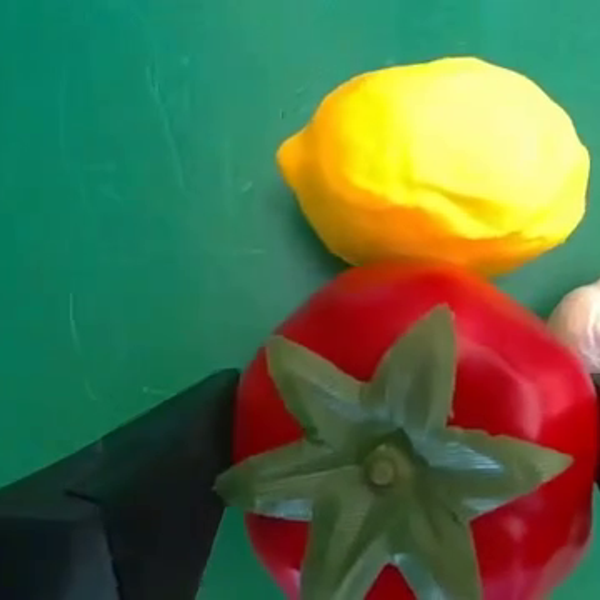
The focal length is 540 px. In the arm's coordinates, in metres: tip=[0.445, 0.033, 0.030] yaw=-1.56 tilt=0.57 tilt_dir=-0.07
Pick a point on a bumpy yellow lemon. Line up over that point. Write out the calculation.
Bumpy yellow lemon: at (439, 159)
Going straight down, the gripper lands at: (418, 395)
Error right in the picture ≈ 0.003 m
Error up in the picture ≈ 0.045 m
Picture right, in the arm's axes = (cos(yaw), sin(yaw)) = (cos(-1.56), sin(-1.56)) = (0.011, -1.000)
Picture up, in the arm's axes = (-sin(yaw), cos(yaw)) = (1.000, 0.011)
Move = error right × picture right + error up × picture up = 0.003 × (0.011, -1.000) + 0.045 × (1.000, 0.011) = (0.045, -0.003) m
Target = tip + move = (0.445, 0.033) + (0.045, -0.003) = (0.490, 0.030) m
Distance to move = √(0.045² + (-0.003)²) = 0.045 m
Lined up already (within 0.02 m)? 0.045 ≥ 0.02, so no
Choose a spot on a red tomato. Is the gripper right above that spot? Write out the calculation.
Red tomato: at (412, 442)
Going straight down, the gripper lands at: (418, 395)
Error right in the picture ≈ -0.006 m
Error up in the picture ≈ -0.008 m
Picture right, in the arm's axes = (cos(yaw), sin(yaw)) = (cos(-1.56), sin(-1.56)) = (0.011, -1.000)
Picture up, in the arm's axes = (-sin(yaw), cos(yaw)) = (1.000, 0.011)
Move = error right × picture right + error up × picture up = -0.006 × (0.011, -1.000) + (-0.008) × (1.000, 0.011) = (-0.008, 0.006) m
Target = tip + move = (0.445, 0.033) + (-0.008, 0.006) = (0.437, 0.039) m
Distance to move = √((-0.008)² + 0.006²) = 0.010 m
Lined up (within 0.02 m)? 0.010 < 0.02, so yes
